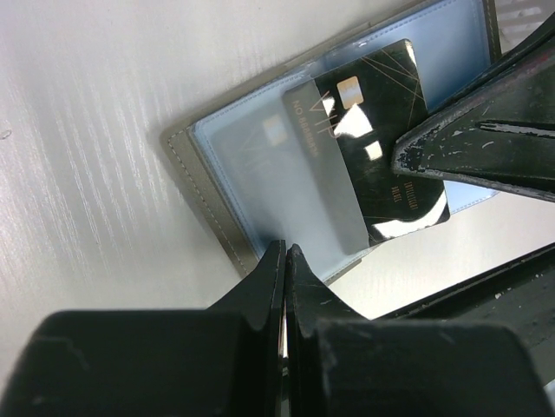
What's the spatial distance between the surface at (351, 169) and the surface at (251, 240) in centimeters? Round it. 5 centimetres
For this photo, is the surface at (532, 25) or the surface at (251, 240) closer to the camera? the surface at (251, 240)
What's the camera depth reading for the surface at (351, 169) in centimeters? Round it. 15 centimetres
